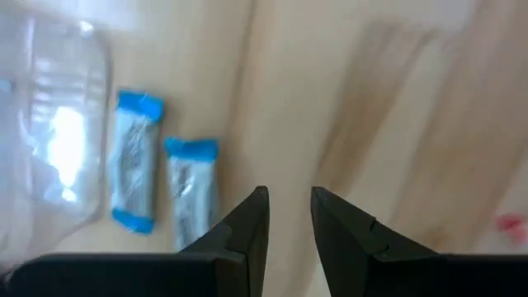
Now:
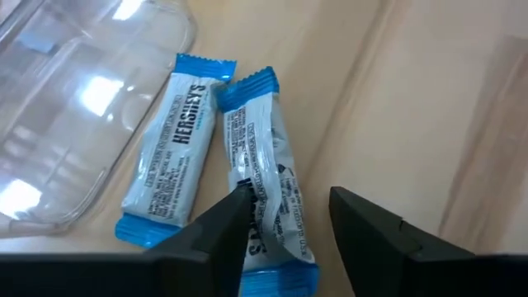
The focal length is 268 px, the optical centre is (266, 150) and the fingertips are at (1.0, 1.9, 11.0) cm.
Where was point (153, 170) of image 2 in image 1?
[124, 187]
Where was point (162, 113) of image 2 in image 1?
[117, 147]
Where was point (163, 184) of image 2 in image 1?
[132, 194]
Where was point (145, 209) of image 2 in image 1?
[125, 208]
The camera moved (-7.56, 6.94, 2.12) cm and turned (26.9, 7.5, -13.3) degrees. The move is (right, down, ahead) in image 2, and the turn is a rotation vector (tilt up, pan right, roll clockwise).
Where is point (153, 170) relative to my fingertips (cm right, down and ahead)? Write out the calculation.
Same point in image 1: (124, 187)
Lens distortion: small
Without the rotation = (124, 187) rotated by (-26.9, -7.5, 13.3) degrees = (21, 293)
Parallax in x = 21 - 153 = -132 px
Pixels from centre = 21 - 266 = -245 px
Depth = (focal length * move right - pixels from centre * move ahead) / parallax = (268 * (-7.56) - (-245) * 2.12) / (-132) = (-2026.08 - (-519.4)) / (-132) = -1506.68 / (-132) = 11.4 cm
Right of the camera = (x - centre x) * depth / focal length = (153 - 266) * 11.4 / 268 = -4.8 cm
Down from the camera = (y - centre y) * depth / focal length = (170 - 150) * 11.4 / 268 = 0.9 cm
From the fingertips = (right, down, depth) - fingertips = (-4.8, 0.9, 11.4) - (1.0, 1.9, 11.0) = (-5.8, -1.0, 0.4) cm
Between the fingers? no
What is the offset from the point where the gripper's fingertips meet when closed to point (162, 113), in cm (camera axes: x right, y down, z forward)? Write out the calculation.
Same point in image 1: (117, 147)
Lens distortion: small
Without the rotation = (117, 147) rotated by (-26.9, -7.5, 13.3) degrees = (41, 239)
Parallax in y = 239 - 113 = 126 px
Pixels from centre = 239 - 150 = 89 px
Depth = (focal length * move down - pixels from centre * move ahead) / parallax = (268 * 6.94 - 89 * 2.12) / 126 = (1859.92 - 188.68) / 126 = 1671.24 / 126 = 13.3 cm
Right of the camera = (x - centre x) * depth / focal length = (162 - 266) * 13.3 / 268 = -5.2 cm
Down from the camera = (y - centre y) * depth / focal length = (113 - 150) * 13.3 / 268 = -1.8 cm
From the fingertips = (right, down, depth) - fingertips = (-5.2, -1.8, 13.3) - (1.0, 1.9, 11.0) = (-6.2, -3.7, 2.3) cm
Between the fingers? no
